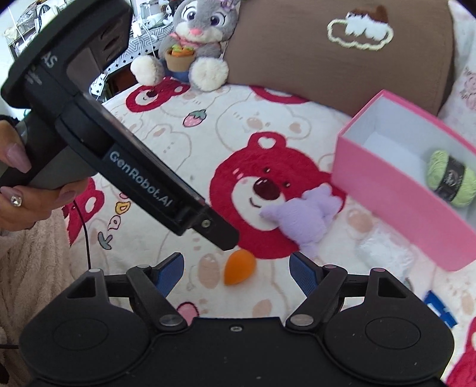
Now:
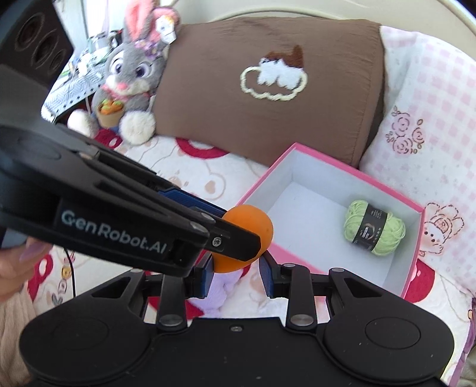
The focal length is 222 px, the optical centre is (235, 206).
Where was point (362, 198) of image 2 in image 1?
[443, 148]
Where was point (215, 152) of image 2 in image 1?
[295, 99]
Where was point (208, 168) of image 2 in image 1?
[291, 111]
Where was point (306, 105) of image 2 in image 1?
[393, 56]
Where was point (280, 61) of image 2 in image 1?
[366, 16]
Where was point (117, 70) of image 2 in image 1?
[190, 17]
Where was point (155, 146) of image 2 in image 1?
[227, 92]
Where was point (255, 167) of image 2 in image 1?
[338, 115]
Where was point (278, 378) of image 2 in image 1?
on the gripper
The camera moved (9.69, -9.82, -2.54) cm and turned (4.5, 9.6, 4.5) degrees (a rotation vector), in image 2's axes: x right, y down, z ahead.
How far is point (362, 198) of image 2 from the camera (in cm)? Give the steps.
Match in image 1: (443, 148)
Lens distortion: too large to triangulate
Depth ≈ 37.5 cm
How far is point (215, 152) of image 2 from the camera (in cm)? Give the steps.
Match in image 1: (295, 99)
Lens distortion: too large to triangulate
Depth ≈ 56.7 cm
